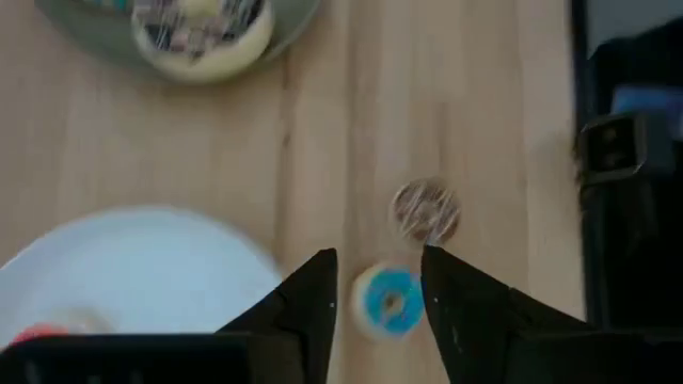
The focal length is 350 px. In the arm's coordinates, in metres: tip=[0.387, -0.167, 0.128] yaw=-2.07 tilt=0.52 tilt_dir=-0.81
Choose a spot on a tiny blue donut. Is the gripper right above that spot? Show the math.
Tiny blue donut: at (390, 301)
Where the gripper would land: (324, 249)
Offset right in the picture ≈ 0.045 m
Offset up in the picture ≈ -0.036 m
Picture right, in the arm's axes = (cos(yaw), sin(yaw)) = (cos(-2.07), sin(-2.07)) = (-0.479, -0.878)
Picture up, in the arm's axes = (-sin(yaw), cos(yaw)) = (0.878, -0.479)
Move = offset right × picture right + offset up × picture up = 0.045 × (-0.479, -0.878) + (-0.036) × (0.878, -0.479) = (-0.053, -0.022) m
New position = tip + move = (0.387, -0.167) + (-0.053, -0.022) = (0.334, -0.189) m
Distance to move = √((-0.053)² + (-0.022)²) = 0.057 m
Lined up (within 0.02 m)? 0.057 ≥ 0.02, so no
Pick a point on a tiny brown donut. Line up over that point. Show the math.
Tiny brown donut: at (424, 209)
Where the gripper would land: (324, 249)
Offset right in the picture ≈ 0.075 m
Offset up in the picture ≈ 0.030 m
Picture right, in the arm's axes = (cos(yaw), sin(yaw)) = (cos(-2.07), sin(-2.07)) = (-0.479, -0.878)
Picture up, in the arm's axes = (-sin(yaw), cos(yaw)) = (0.878, -0.479)
Move = offset right × picture right + offset up × picture up = 0.075 × (-0.479, -0.878) + 0.030 × (0.878, -0.479) = (-0.010, -0.080) m
New position = tip + move = (0.387, -0.167) + (-0.010, -0.080) = (0.377, -0.247) m
Distance to move = √((-0.010)² + (-0.080)²) = 0.081 m
Lined up before moving (within 0.02 m)? 0.081 ≥ 0.02, so no
